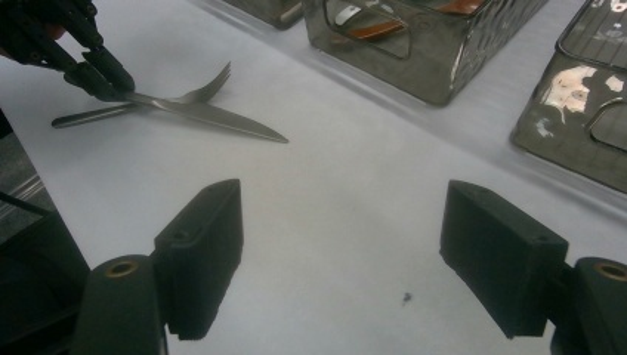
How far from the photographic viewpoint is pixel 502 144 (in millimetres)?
228

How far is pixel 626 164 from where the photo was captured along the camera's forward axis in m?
0.18

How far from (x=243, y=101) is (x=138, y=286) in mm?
248

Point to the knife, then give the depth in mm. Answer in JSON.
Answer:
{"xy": [215, 117], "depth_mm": 283}

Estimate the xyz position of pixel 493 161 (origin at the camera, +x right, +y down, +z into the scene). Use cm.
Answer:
(12.5, -1.2, 22.1)

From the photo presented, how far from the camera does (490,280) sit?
80 mm

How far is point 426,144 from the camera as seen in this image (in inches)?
9.31

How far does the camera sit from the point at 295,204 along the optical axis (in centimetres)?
22.7

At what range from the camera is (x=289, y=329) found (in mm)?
186

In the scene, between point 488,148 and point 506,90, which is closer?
point 488,148

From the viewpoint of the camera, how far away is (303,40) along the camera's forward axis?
0.32 metres

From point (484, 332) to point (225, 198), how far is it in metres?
0.16

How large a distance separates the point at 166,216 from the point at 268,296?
0.334 ft

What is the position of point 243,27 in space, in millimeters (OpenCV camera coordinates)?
(-76, -167, 351)

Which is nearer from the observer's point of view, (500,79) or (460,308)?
(460,308)

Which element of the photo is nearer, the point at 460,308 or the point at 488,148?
the point at 460,308

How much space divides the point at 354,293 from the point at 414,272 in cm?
3.8

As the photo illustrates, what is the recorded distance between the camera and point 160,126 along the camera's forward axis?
290 mm
